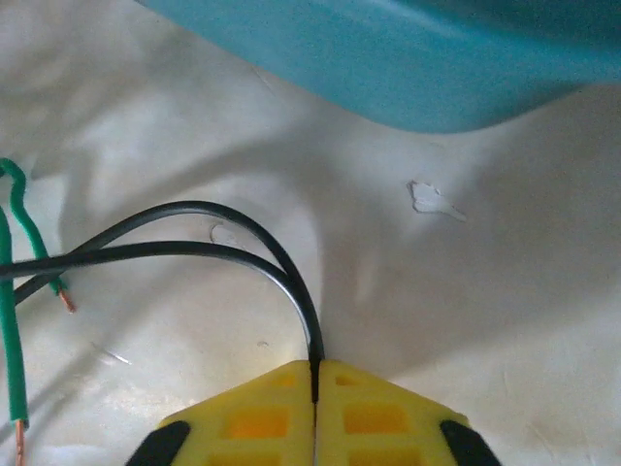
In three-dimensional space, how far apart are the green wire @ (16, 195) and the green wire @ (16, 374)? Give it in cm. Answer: 4.5
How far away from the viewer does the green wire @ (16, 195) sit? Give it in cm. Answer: 9.6
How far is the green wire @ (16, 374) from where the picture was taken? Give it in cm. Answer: 9.5
